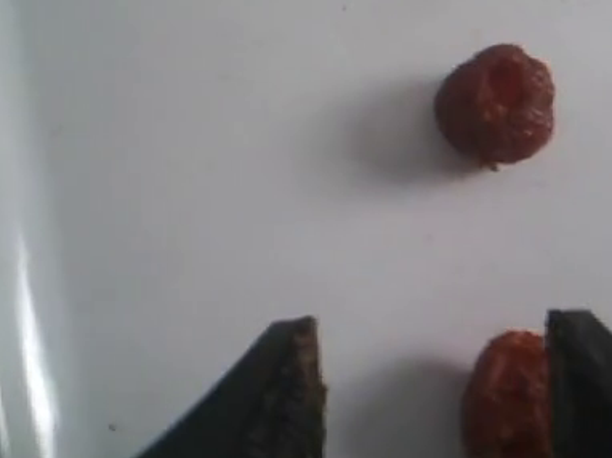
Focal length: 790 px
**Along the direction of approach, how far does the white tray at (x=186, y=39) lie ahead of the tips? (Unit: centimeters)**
7.3cm

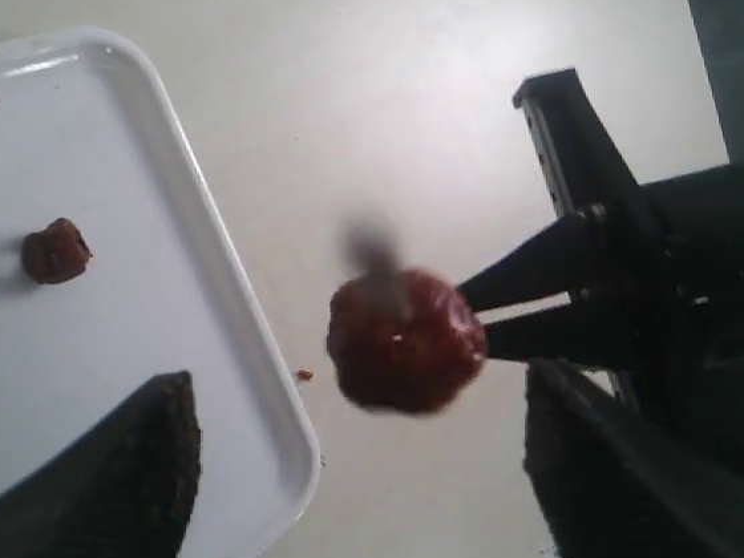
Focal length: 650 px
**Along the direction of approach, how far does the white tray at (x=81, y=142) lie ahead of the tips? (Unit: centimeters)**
18.3cm

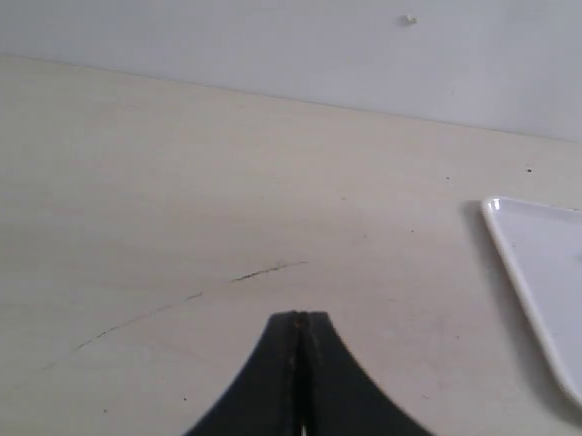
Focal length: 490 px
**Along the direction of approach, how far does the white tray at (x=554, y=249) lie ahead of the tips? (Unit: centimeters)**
33.3cm

